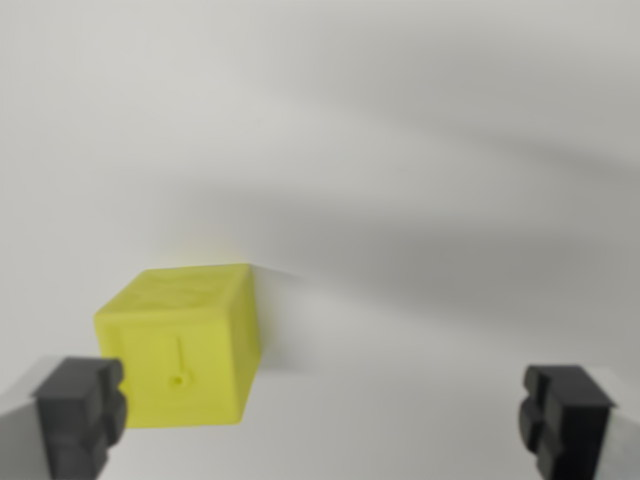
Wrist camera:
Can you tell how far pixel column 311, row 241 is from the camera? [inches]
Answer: 9.6 inches
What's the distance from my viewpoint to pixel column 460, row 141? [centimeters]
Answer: 23.0 centimeters
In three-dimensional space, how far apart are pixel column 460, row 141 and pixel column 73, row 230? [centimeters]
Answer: 18.8 centimeters
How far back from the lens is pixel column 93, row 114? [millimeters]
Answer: 230 millimeters
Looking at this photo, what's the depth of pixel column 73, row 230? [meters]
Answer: 0.245 meters
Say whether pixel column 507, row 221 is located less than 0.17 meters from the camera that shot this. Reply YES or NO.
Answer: NO
